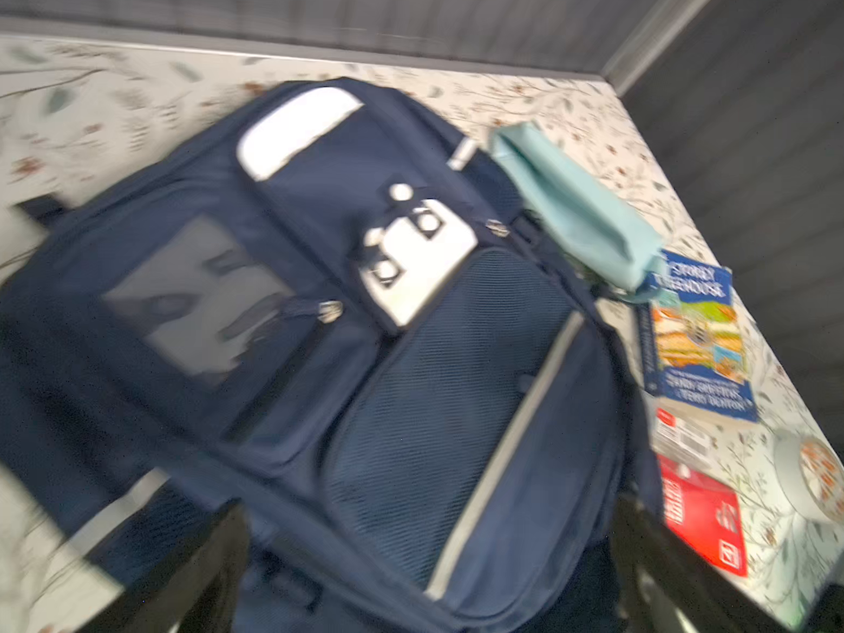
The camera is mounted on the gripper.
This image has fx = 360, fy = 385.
**Question:** How much approach distance remains between the fingertips and the red pack near x=703, y=516? A rough figure will do. Answer in a sentence.
**Answer:** Along where the gripper points, the separation between its tips and the red pack near x=703, y=516 is 17 centimetres.

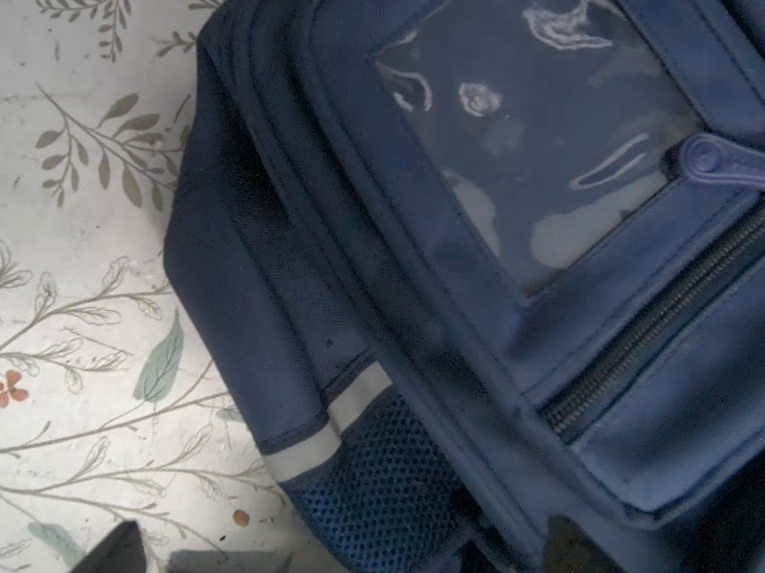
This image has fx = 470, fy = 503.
**Question:** How much approach distance remains between the fingertips and the zipper near x=715, y=161? A rough figure will do. Answer in a sentence.
**Answer:** Along where the gripper points, the separation between its tips and the zipper near x=715, y=161 is 7 centimetres.

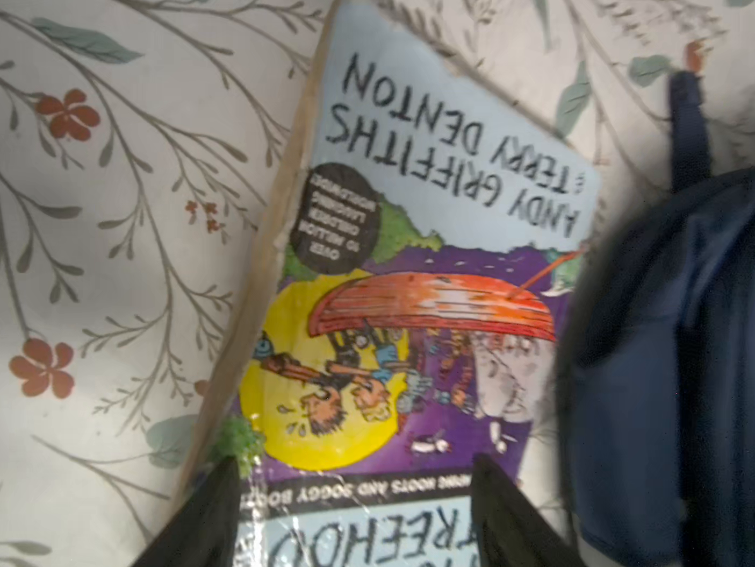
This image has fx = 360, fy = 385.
**Question:** How much approach distance remains between the fingertips and the bag near x=720, y=437? A rough figure will do. Answer in a sentence.
**Answer:** Along where the gripper points, the separation between its tips and the bag near x=720, y=437 is 4 centimetres.

